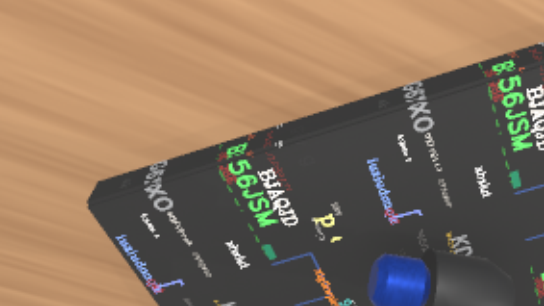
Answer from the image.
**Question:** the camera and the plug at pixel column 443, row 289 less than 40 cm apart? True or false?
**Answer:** true

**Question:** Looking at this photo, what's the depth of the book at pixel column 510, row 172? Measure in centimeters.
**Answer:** 14.9 cm

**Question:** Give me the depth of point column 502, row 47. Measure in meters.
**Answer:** 0.144 m

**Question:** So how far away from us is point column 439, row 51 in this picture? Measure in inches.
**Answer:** 5.7 in

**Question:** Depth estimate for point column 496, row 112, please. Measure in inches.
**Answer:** 5.6 in

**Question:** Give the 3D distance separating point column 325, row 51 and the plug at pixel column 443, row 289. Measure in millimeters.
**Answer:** 65 mm

